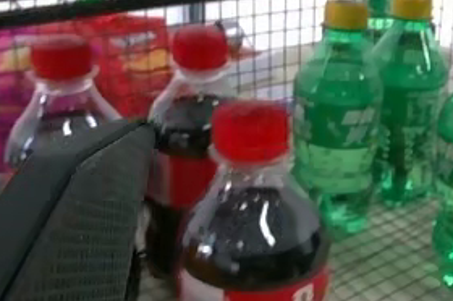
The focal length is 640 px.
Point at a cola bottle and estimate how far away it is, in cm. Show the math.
Location: (253, 266)
Edges: (180, 278), (327, 283)
Span in pixels = √((327 - 180)² + (283 - 278)²) = 147 px
True span ≈ 5.7 cm
Distance = focal length · true span / span in pixels = 640 · 5.7 / 147 = 24.8 cm
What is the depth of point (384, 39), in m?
0.458
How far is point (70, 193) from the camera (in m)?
0.072
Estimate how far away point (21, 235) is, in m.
0.065
